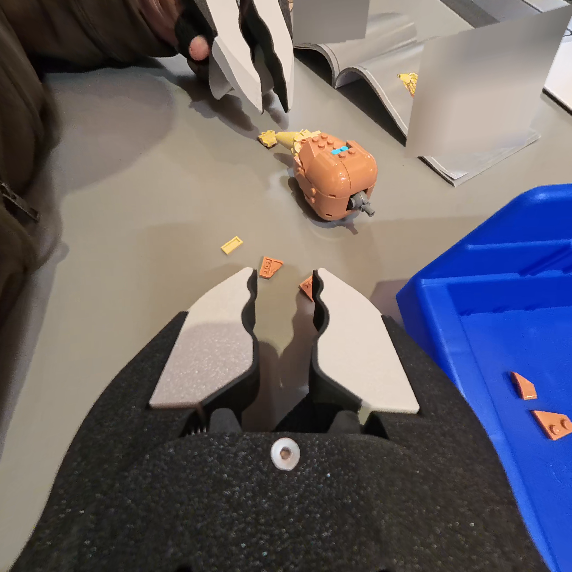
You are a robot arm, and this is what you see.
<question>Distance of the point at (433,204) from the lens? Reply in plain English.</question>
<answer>It's 20.9 centimetres away.</answer>
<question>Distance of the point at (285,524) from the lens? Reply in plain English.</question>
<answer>It's 4.1 centimetres away.</answer>
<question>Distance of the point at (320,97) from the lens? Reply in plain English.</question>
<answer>It's 27.0 centimetres away.</answer>
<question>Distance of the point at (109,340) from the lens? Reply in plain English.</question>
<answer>It's 15.7 centimetres away.</answer>
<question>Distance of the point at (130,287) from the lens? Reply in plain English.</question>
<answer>It's 17.2 centimetres away.</answer>
